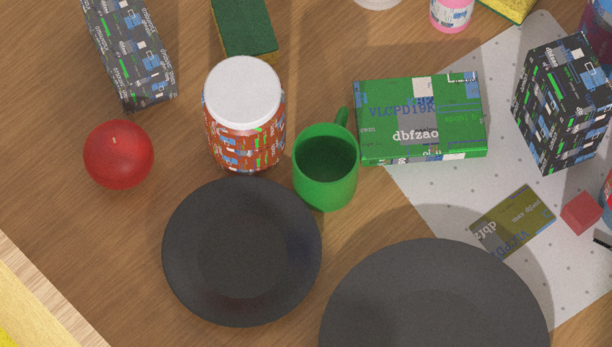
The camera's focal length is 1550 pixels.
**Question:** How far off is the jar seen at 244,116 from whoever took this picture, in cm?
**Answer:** 162

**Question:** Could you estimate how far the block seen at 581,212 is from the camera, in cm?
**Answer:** 170

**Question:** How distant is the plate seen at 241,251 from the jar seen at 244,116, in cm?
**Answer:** 17

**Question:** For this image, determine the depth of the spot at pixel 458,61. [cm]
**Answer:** 180

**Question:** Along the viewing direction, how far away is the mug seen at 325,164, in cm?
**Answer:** 175

